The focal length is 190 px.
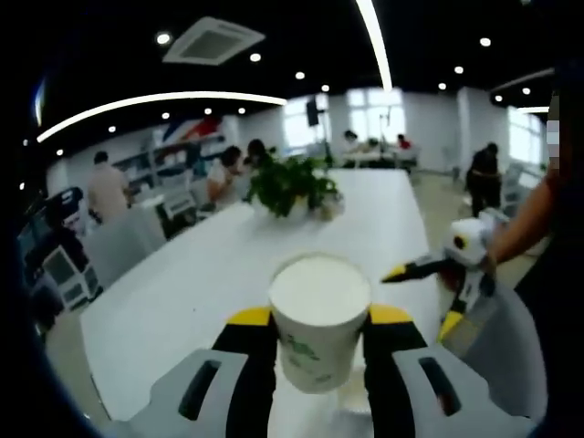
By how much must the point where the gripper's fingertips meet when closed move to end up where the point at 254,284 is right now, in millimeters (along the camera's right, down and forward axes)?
(-167, 126, 413)

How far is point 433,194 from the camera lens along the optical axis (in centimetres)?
322.3

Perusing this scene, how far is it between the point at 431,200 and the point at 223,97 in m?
4.930

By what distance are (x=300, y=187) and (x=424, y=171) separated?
5.077m

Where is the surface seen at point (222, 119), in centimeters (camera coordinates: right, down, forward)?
(-291.5, -339.0, 518.6)

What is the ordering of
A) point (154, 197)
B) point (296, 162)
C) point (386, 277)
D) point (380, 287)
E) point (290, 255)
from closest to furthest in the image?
point (386, 277) → point (380, 287) → point (290, 255) → point (296, 162) → point (154, 197)

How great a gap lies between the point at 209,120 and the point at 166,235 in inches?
170.17

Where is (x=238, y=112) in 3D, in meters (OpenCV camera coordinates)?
(-2.583, -3.936, 5.704)

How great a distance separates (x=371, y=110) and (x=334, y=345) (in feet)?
18.494

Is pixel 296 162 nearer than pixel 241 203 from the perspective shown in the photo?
Yes

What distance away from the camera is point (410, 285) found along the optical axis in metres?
0.452

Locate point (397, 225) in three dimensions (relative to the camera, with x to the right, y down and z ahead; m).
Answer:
(0.356, 0.007, 0.755)

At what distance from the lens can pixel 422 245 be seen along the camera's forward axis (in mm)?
607

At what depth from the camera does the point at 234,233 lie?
0.873m

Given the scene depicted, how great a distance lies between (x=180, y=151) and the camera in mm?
4107

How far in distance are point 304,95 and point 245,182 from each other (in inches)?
192.33

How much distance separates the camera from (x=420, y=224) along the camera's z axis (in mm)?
740

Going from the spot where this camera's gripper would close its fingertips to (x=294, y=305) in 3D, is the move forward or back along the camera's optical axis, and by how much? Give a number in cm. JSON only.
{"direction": "back", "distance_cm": 4.3}

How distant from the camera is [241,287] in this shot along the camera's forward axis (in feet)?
1.725

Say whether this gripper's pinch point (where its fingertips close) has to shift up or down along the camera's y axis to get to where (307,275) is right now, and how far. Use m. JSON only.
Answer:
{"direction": "up", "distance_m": 0.025}

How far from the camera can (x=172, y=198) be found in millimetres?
2256

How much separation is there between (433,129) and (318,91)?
3.396 meters

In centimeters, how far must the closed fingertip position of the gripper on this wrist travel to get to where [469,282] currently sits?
25.8

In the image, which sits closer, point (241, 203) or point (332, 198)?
point (332, 198)

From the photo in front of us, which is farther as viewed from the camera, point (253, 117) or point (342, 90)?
point (253, 117)

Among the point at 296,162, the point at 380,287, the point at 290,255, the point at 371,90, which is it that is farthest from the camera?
the point at 371,90

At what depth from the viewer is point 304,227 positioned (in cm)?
84.0
